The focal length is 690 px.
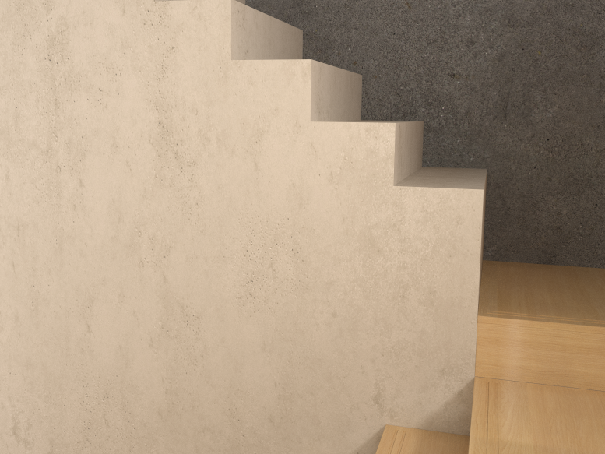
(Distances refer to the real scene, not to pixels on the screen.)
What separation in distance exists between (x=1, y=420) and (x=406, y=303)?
1537 millimetres

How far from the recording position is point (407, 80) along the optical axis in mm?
2711

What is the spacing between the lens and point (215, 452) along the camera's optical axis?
228cm

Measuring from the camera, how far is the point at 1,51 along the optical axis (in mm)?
2267

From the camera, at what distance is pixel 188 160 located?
2.14 meters

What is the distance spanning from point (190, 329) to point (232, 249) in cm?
31

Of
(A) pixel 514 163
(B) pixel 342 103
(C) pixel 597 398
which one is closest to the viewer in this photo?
(C) pixel 597 398

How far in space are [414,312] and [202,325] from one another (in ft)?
2.22

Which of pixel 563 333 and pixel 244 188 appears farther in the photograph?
pixel 244 188

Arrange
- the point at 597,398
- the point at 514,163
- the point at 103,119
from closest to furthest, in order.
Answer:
the point at 597,398, the point at 103,119, the point at 514,163

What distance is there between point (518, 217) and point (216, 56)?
134cm

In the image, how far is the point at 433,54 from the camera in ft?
8.76

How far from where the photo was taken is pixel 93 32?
2165 millimetres

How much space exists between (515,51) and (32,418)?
7.27ft

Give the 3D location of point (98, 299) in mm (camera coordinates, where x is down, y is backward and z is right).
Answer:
(242, -2309, -682)

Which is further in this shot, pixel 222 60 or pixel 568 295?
pixel 568 295

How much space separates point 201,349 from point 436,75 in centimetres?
137

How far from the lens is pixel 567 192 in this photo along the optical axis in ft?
8.59

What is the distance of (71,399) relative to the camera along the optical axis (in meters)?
2.40

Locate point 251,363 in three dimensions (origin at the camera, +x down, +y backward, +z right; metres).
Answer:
(0.43, -2.19, -0.16)

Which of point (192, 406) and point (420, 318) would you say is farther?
point (192, 406)

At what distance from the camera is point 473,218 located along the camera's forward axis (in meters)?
1.94

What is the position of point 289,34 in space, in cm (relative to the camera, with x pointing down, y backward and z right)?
(-73, -261, -5)
